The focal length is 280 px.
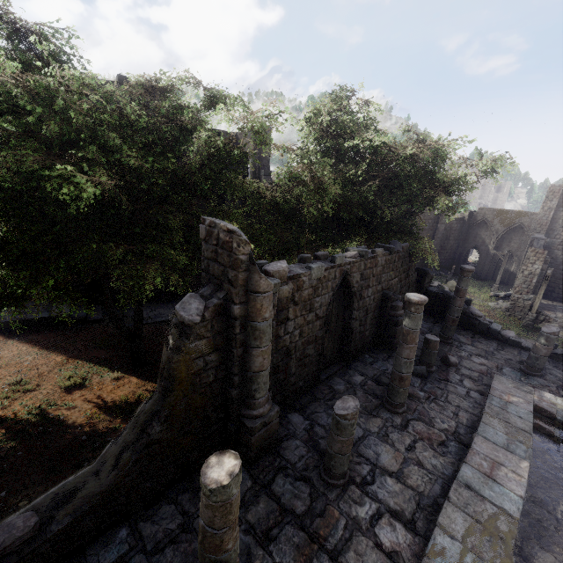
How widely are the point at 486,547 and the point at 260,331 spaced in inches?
243

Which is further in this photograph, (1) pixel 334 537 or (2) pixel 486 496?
(2) pixel 486 496

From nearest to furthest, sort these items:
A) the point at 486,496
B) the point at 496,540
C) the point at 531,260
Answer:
the point at 496,540 < the point at 486,496 < the point at 531,260

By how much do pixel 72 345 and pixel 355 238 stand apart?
47.1 feet

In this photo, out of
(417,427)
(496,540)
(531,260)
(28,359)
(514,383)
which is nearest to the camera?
(496,540)

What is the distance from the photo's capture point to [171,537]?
557 cm

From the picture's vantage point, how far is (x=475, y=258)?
200 ft

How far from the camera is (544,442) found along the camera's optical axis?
9.01 m

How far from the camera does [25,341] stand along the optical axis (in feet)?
42.8

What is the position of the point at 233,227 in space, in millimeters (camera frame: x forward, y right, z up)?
(5629, -959, 1082)

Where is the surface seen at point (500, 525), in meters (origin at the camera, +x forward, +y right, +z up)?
(5.96, 4.64, -5.17)

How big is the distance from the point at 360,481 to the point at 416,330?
4302mm

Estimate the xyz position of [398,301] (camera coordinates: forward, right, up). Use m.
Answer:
(13.31, 5.55, -0.94)

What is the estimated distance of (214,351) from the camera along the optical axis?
20.2ft

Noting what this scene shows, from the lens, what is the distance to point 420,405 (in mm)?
9617

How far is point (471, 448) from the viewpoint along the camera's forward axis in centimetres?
768

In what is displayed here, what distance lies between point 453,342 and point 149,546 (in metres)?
14.7

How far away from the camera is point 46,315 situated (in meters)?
14.6

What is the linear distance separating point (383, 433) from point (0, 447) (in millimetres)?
11045

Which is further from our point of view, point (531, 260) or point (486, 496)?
point (531, 260)

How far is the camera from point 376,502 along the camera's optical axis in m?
6.53

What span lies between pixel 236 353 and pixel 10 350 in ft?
41.1
